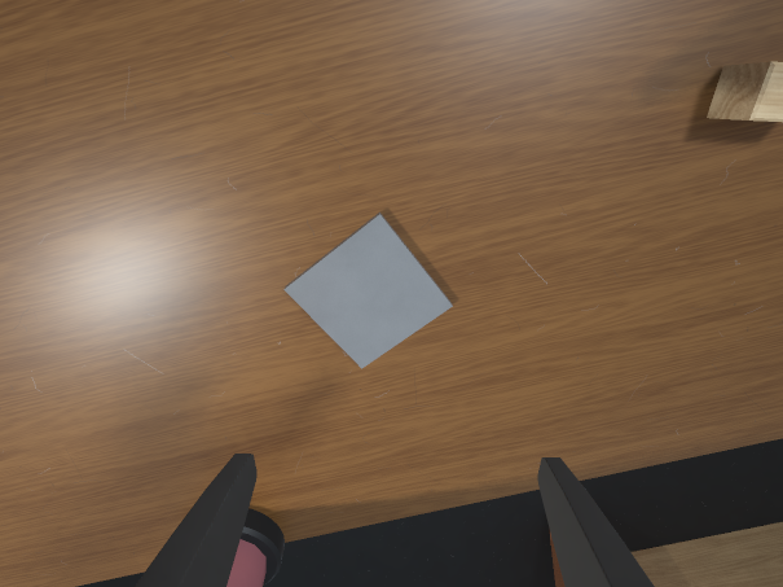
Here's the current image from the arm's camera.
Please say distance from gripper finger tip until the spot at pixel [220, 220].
Approx. 195 mm.
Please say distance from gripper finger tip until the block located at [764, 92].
Approx. 246 mm.
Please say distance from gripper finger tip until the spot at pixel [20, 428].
Approx. 337 mm.
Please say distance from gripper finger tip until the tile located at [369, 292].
Approx. 165 mm.
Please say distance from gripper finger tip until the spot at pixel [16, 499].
Approx. 391 mm.
